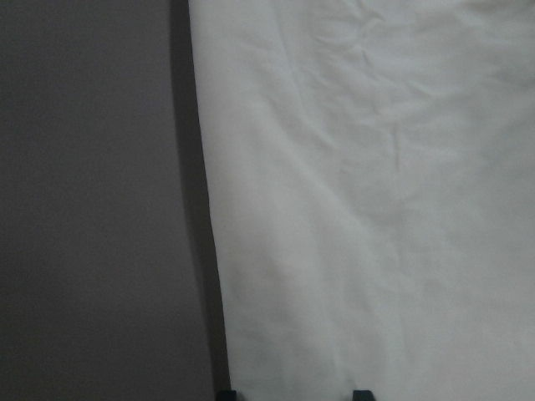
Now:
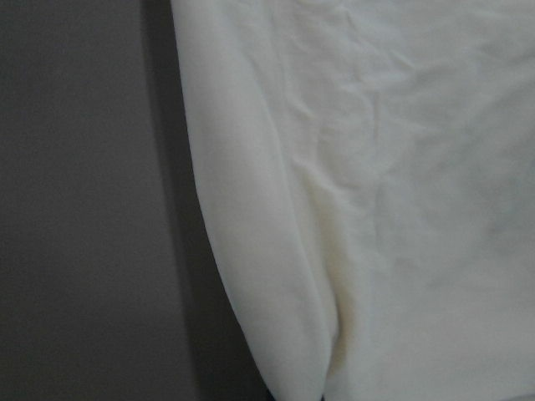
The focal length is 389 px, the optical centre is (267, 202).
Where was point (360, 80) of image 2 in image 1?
[380, 112]
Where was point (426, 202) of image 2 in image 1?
[448, 225]
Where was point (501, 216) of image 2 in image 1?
[521, 235]
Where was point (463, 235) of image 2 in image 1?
[485, 254]
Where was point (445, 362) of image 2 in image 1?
[475, 379]
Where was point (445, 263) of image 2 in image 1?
[469, 283]
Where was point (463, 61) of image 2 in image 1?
[476, 88]
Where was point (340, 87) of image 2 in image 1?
[361, 120]
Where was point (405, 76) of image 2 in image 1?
[422, 106]
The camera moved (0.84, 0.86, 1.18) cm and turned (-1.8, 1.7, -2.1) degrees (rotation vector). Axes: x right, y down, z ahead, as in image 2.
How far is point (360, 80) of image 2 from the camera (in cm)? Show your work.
Same point in image 1: (380, 112)
Lens distortion: small
With the camera's turn undone = (380, 112) rotated by (1.8, -1.7, 2.1) degrees = (372, 104)
Parallax in y = 104 - 80 = 24 px
Pixels from centre = 104 - 202 = -98 px
Depth = (focal length × move down - pixels from centre × move ahead) / parallax = (389 × 0.86 - (-98) × 1.18) / 24 = (334.54 - (-115.64)) / 24 = 450.18 / 24 = 18.8 cm
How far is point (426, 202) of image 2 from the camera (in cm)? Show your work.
Same point in image 1: (448, 225)
Lens distortion: small
With the camera's turn undone = (448, 225) rotated by (1.8, -1.7, 2.1) degrees = (433, 219)
Parallax in y = 219 - 202 = 17 px
Pixels from centre = 219 - 202 = 17 px
Depth = (focal length × move down - pixels from centre × move ahead) / parallax = (389 × 0.86 - 17 × 1.18) / 17 = (334.54 - 20.06) / 17 = 314.48 / 17 = 18.5 cm
